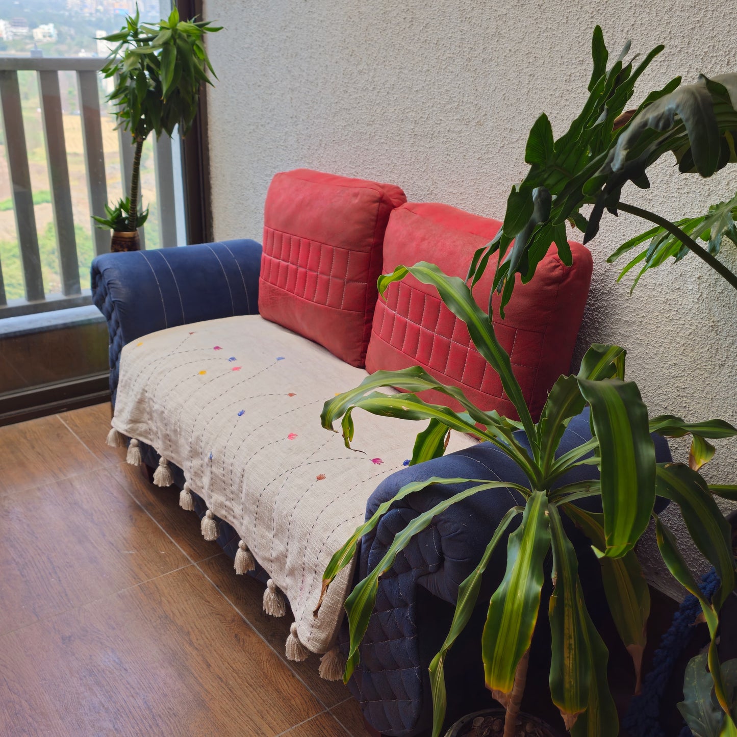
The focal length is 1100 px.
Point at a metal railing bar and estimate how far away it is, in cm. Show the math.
Position in the image: (59, 181)
Opposite edges: (44, 71), (71, 294)
Size in pixels = √((71 - 44)² + (294 - 71)²) = 225 px
Real size ≈ 83.8 cm
Depth = focal length · real size / size in pixels = 1100 · 83.8 / 225 = 409.7 cm
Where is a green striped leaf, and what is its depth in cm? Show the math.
Position in the image: (567, 630)
Opposite edges: (552, 504), (572, 725)
Size in pixels = √((572 - 552)² + (725 - 504)²) = 222 px
Real size ≈ 41.0 cm
Depth = focal length · real size / size in pixels = 1100 · 41.0 / 222 = 203.2 cm
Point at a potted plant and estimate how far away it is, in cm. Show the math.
Position in the image: (152, 97)
Opposite edges: (117, 250), (174, 9)
Size in pixels = √((174 - 117)² + (250 - 9)²) = 248 px
Real size ≈ 83.2 cm
Depth = focal length · real size / size in pixels = 1100 · 83.2 / 248 = 369.0 cm
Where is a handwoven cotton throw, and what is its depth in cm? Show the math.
Position in the image: (265, 447)
Opposite edges: (168, 329), (351, 580)
Size in pixels = √((351 - 168)² + (580 - 329)²) = 311 px
Real size ≈ 82.7 cm
Depth = focal length · real size / size in pixels = 1100 · 82.7 / 311 = 292.5 cm
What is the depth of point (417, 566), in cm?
235.1
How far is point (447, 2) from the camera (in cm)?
308.3
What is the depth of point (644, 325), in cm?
277.2
